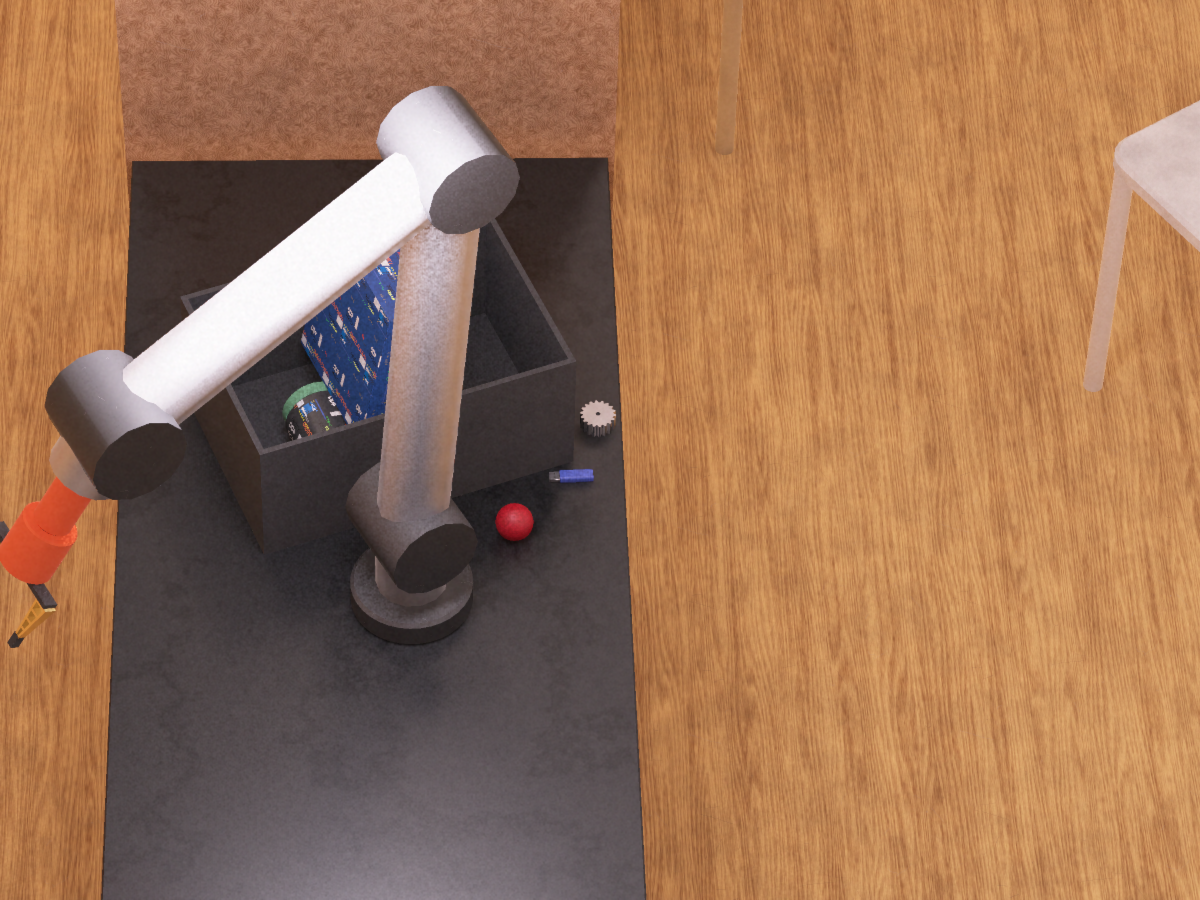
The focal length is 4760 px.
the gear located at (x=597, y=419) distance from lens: 5.52 m.
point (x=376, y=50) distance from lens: 5.73 m.
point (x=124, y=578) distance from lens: 5.36 m.
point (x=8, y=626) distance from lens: 6.41 m.
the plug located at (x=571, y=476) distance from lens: 5.47 m.
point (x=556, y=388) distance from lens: 5.39 m.
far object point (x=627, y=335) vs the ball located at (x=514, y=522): Point (x=627, y=335).
